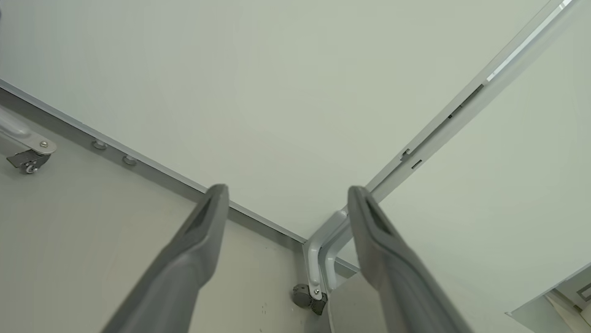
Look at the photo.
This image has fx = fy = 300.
- Which is closer to where the photo was taken from, the spot at pixel (363, 116) or the spot at pixel (245, 48)?
- the spot at pixel (245, 48)
- For this image, determine the depth of the spot at pixel (280, 64). (in m)
- 0.689 metres
- Guess how far the spot at pixel (417, 239) is from the lens. (in m)
- 1.021 metres
- How far does the spot at pixel (417, 239) sit from the spot at pixel (245, 48)? (in m)
- 0.809 metres
- Is the spot at pixel (339, 255) less than 0.73 metres away from where the picture was taken? Return a boolean.
- false
- Where along the depth axis is the spot at pixel (87, 255), counting from the camera? (in m)
- 0.564 metres
- Given 1 metre, is the spot at pixel (316, 72) nearer the camera than that? Return a boolean.
- true
